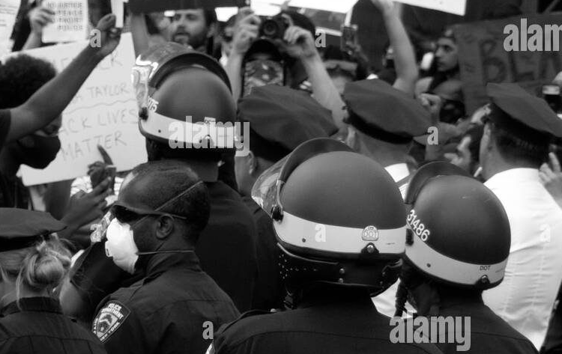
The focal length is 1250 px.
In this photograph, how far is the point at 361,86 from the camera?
4.61 m

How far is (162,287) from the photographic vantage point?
3.42 meters

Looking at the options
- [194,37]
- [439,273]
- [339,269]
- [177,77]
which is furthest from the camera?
[194,37]

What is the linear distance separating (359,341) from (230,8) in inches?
206

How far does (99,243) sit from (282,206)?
3.87 feet

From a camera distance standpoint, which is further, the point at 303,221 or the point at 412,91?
the point at 412,91

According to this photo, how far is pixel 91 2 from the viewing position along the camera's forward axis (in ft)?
27.7

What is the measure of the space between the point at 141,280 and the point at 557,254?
5.32 ft

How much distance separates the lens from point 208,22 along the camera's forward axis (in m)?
8.09

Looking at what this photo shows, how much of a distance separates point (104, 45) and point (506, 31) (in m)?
2.86

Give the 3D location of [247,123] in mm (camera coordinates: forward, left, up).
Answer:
(4449, 119, 193)

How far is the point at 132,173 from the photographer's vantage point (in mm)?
3692

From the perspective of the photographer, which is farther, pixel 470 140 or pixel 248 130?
pixel 470 140

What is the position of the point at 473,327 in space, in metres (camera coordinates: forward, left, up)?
(3.26, -0.50, -0.39)

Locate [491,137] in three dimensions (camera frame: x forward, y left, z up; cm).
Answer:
(468, -78, 15)

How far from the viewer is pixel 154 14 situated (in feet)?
23.5

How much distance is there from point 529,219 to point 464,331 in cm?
129

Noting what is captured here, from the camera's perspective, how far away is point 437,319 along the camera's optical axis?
3249 millimetres

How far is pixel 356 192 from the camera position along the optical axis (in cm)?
264

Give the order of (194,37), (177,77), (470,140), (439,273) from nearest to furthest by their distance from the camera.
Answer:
1. (439,273)
2. (177,77)
3. (470,140)
4. (194,37)

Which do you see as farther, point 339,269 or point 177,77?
point 177,77

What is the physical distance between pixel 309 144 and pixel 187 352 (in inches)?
29.6

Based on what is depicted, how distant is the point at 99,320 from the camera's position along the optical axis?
11.1ft
